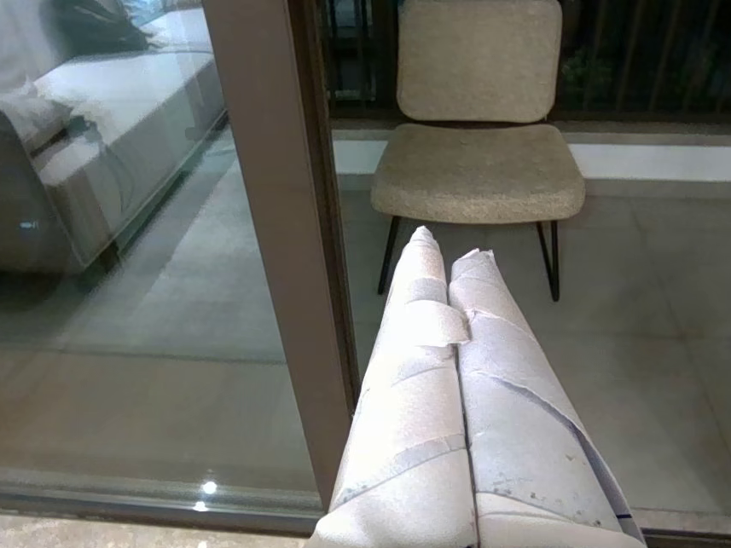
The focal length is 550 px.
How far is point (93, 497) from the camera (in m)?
1.151
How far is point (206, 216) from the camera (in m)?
0.662
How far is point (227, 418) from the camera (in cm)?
95.0
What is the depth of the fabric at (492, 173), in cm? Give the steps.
Actual size ≈ 58.6 cm
Opposite edges: (374, 173), (580, 173)
Size in pixels = 580 − 374 = 206 px
Depth = focal length × actual size / size in pixels = 550 × 58.6 / 206 = 156.5 cm
